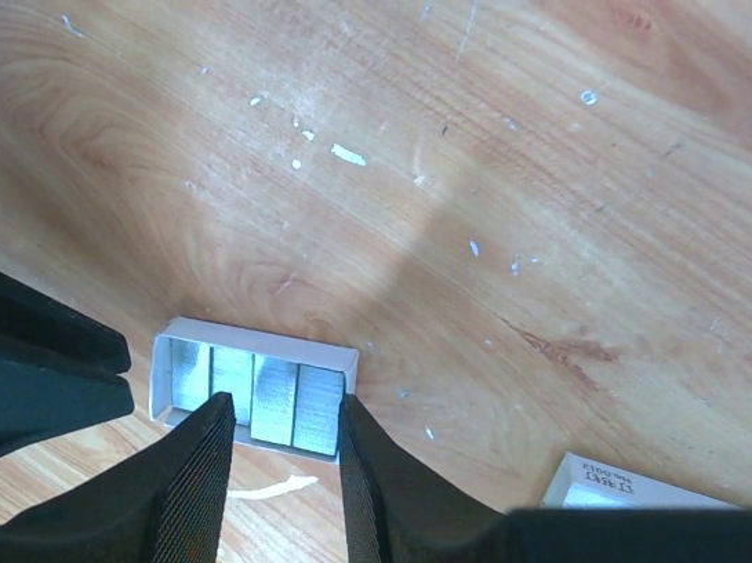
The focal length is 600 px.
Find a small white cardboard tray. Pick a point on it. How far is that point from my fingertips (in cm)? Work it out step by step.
Where the fingertips would meet: pixel (283, 406), depth: about 14.9 cm
Small white cardboard tray: pixel (286, 376), depth: about 16.0 cm
Forward = object depth - fingertip depth = 16.0 - 14.9 = 1.1 cm
Right of the fingertips: about 0.0 cm
Down from the fingertips: about -0.7 cm
Straight-line distance = sqrt(forward^2 + right^2 + down^2) = sqrt(1.1^2 + 0.0^2 + (-0.7)^2) = 1.3 cm
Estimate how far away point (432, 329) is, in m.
0.156
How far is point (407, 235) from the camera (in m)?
0.149
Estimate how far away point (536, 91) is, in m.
0.129
